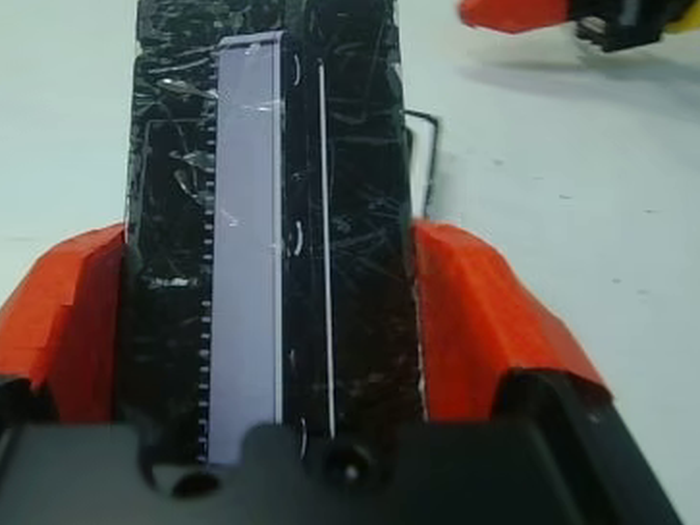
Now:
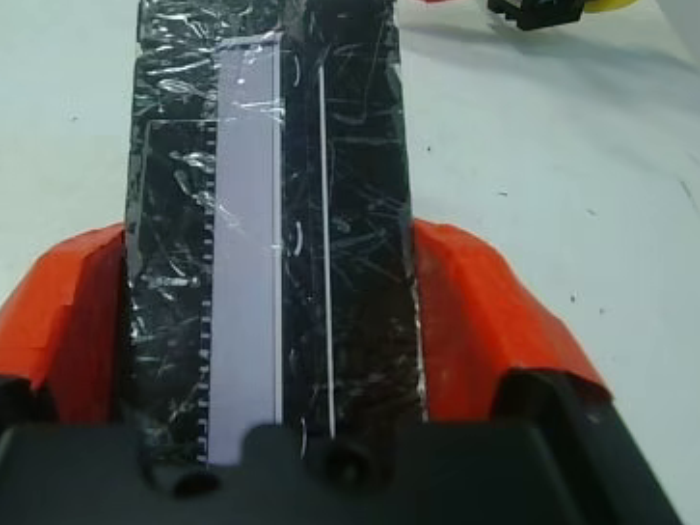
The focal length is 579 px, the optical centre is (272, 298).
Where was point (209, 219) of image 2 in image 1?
moved
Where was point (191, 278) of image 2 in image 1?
moved
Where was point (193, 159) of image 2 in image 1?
moved
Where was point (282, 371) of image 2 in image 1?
moved
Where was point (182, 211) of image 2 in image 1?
moved
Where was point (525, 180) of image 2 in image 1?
[588, 186]
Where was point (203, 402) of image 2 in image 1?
moved
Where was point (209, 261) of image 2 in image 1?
moved
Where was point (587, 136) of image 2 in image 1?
[661, 148]
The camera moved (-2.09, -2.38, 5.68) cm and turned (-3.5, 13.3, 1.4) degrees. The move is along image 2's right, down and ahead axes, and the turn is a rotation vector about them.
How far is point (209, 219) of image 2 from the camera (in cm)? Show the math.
Same point in image 1: it moved, so can't triangulate
Estimated depth ≈ 11.3 cm
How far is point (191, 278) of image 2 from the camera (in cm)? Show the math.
Same point in image 1: it moved, so can't triangulate
Estimated depth ≈ 10.9 cm
